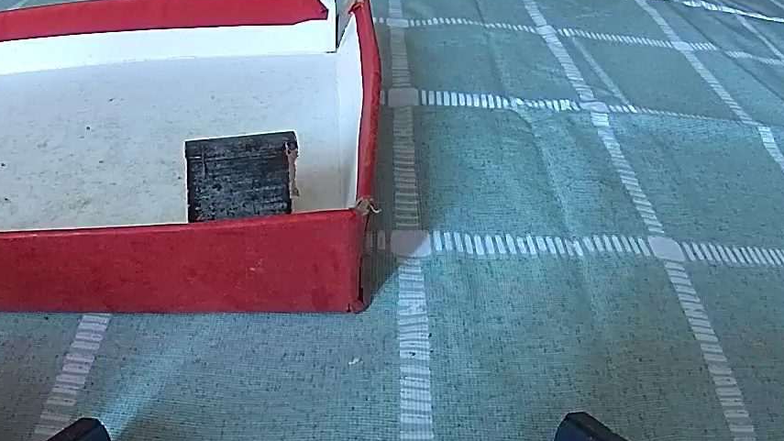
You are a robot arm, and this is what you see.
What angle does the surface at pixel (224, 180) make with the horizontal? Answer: About 39 deg.
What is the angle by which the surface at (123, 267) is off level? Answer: About 84 deg.
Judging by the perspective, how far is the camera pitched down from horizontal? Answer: About 36 deg.
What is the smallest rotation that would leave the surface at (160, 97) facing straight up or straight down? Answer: About 3 deg.
